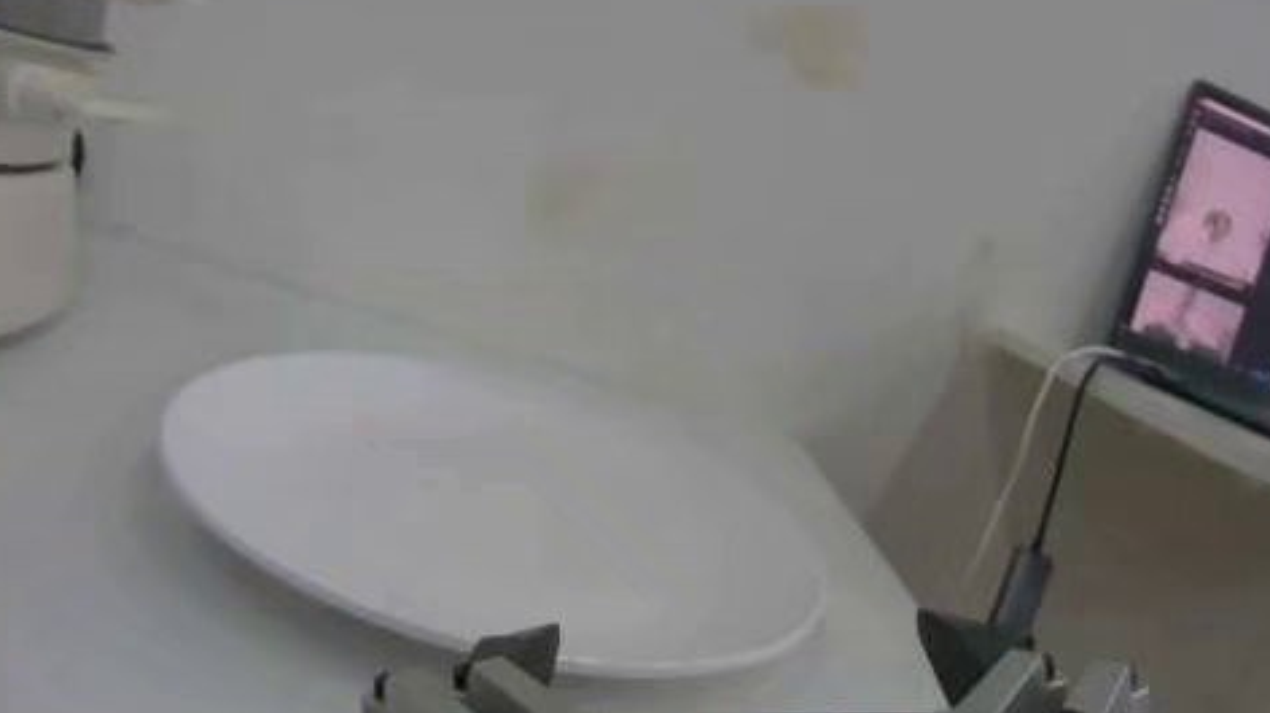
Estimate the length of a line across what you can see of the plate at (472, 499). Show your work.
Physical size ~ 29.0 cm
Edge pixels: (161, 443), (821, 575)
Size in the image = sqrt((821 - 161)**2 + (575 - 443)**2) = 673 px
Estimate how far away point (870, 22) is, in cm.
72.4
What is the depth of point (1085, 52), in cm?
76.3
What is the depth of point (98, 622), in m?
0.282
